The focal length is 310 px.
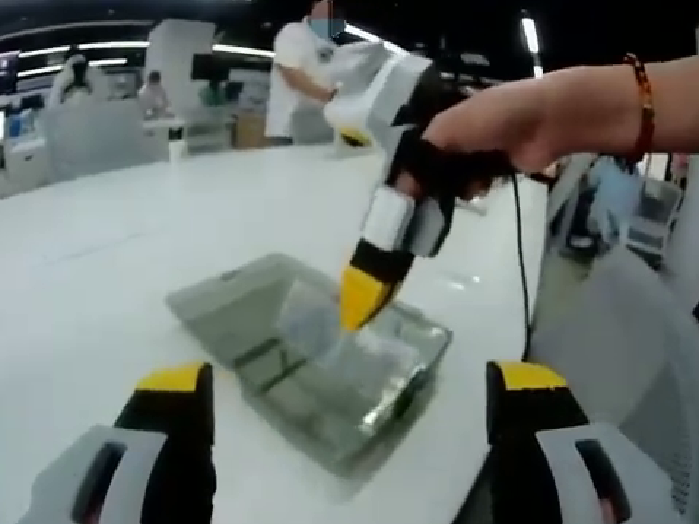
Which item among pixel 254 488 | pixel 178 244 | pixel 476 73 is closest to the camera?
pixel 254 488

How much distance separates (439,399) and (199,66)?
13.464ft

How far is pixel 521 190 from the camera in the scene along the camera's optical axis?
1.17 m

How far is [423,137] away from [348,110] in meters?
0.06

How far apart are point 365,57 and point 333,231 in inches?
15.81

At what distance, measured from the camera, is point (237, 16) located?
3.43 m

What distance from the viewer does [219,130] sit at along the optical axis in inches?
110.53

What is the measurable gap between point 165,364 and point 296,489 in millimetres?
167

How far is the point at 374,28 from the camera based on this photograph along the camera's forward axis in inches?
157.78

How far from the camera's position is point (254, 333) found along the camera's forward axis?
0.29m

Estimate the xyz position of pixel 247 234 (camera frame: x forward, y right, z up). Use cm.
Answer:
(51.2, -17.5, 4.6)

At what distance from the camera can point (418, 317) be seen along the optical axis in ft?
0.96

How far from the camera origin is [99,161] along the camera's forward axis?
0.82 meters

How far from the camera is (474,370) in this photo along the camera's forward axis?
0.29 metres

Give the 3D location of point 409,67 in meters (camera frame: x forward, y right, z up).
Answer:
(0.162, 0.038, 0.119)

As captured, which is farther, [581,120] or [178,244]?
[178,244]

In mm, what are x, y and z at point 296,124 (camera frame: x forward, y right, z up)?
(1480, -273, 705)

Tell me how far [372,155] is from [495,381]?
55.81 inches

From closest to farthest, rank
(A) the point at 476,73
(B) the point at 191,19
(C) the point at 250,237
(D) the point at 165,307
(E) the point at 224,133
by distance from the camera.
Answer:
(D) the point at 165,307
(C) the point at 250,237
(E) the point at 224,133
(B) the point at 191,19
(A) the point at 476,73

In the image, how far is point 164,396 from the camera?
0.248 feet

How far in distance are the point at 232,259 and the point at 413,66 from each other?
36.4cm

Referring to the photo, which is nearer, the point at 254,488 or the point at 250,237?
the point at 254,488

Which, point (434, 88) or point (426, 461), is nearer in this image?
point (434, 88)
